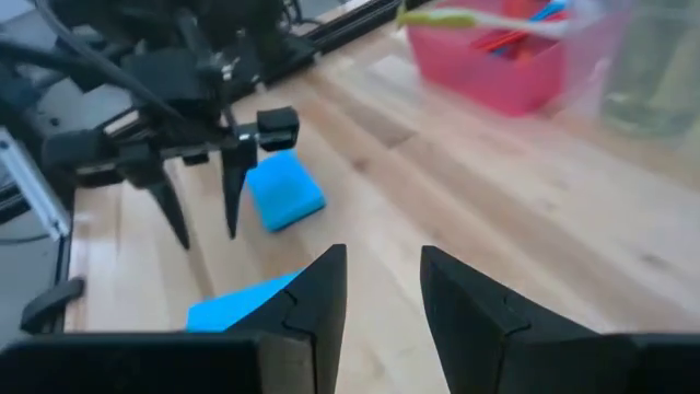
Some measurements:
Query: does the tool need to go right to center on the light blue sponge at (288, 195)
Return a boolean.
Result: False
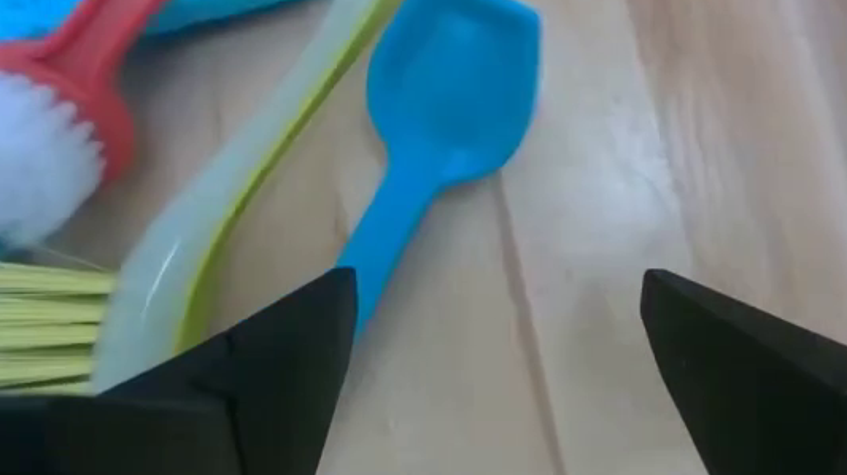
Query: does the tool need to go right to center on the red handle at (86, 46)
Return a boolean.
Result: False
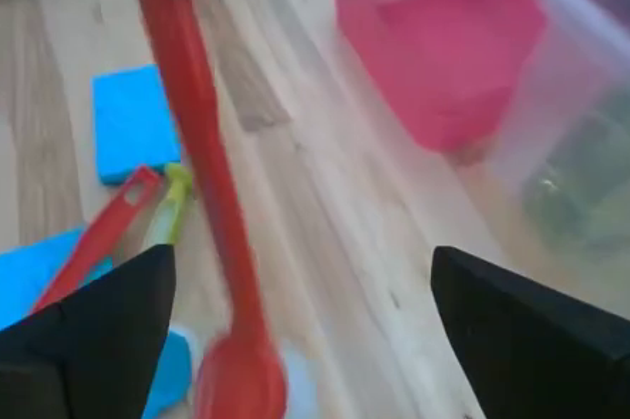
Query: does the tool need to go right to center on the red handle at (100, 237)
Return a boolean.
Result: False
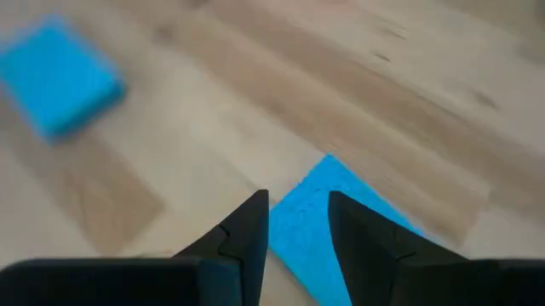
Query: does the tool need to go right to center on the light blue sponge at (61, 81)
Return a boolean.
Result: False
